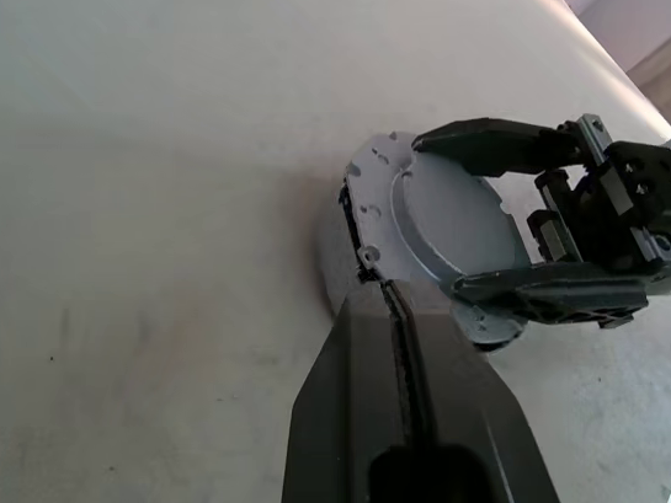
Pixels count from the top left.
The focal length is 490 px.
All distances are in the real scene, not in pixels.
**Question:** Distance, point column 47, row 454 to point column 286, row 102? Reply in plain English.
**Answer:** Straight-line distance, point column 47, row 454 to point column 286, row 102: 0.184 m.

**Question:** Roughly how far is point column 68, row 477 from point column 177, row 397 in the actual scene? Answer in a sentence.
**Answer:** The real-world distance between point column 68, row 477 and point column 177, row 397 is approximately 0.035 m.

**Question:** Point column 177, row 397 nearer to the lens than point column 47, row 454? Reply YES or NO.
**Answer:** NO

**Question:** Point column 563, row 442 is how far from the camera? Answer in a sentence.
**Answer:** The z-distance from the camera to point column 563, row 442 is 0.235 m.

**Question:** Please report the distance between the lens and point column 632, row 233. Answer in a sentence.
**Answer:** Seen from the camera, point column 632, row 233 lies at a depth of 0.181 m.

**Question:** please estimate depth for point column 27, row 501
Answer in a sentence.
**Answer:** The z-distance from the camera to point column 27, row 501 is 0.118 m.

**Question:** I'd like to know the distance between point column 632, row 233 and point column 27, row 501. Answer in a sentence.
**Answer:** Measured in 3D, the distance from point column 632, row 233 to point column 27, row 501 is 0.212 m.

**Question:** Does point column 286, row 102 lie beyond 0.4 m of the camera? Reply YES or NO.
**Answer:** NO

